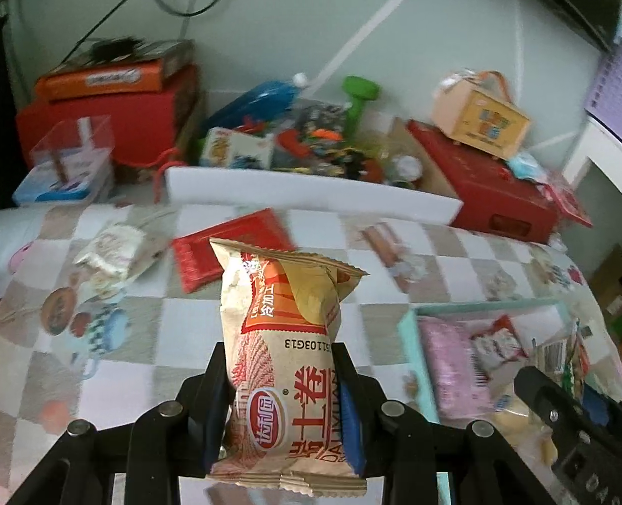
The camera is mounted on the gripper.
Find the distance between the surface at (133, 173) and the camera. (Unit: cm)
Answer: 43.3 cm.
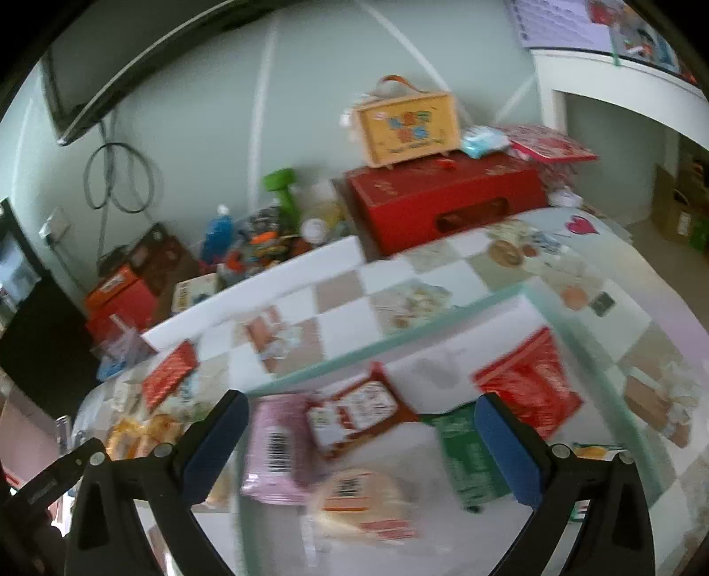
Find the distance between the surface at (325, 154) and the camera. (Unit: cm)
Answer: 52.3 cm.
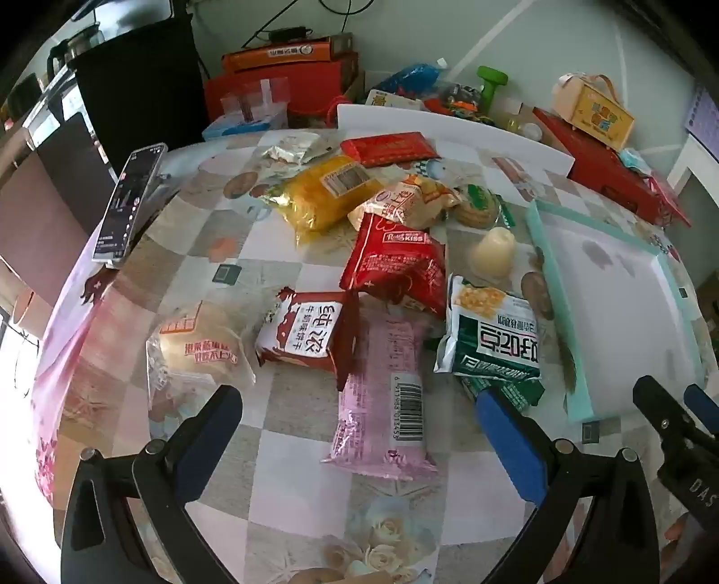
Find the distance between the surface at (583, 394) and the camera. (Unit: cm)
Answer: 14.1 cm.
